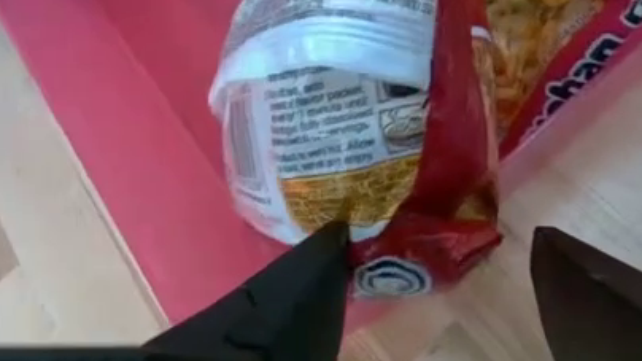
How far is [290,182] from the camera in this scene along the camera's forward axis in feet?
0.355

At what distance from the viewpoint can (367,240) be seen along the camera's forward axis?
0.104 m

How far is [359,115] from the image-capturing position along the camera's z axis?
98 mm

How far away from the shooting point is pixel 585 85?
4.63 inches

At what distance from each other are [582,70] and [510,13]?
0.093 feet

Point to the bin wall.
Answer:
(92, 123)

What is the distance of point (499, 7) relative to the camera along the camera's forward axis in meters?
0.133

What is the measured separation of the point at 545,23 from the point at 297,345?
0.101 m

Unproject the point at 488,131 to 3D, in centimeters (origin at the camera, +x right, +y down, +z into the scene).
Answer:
(3.7, -1.1, 11.0)

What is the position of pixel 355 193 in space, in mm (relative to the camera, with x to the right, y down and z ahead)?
(7, 2, 102)

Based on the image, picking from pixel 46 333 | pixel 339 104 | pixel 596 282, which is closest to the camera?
pixel 596 282

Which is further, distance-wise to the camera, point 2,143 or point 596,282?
point 2,143

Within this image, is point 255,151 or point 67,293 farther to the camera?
point 67,293

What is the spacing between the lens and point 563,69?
11.6 cm

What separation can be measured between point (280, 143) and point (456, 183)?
3.7cm

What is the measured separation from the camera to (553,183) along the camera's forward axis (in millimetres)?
174

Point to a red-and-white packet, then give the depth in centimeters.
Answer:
(363, 93), 9.6 centimeters

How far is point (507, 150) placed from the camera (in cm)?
13.2

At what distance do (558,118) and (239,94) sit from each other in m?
0.079
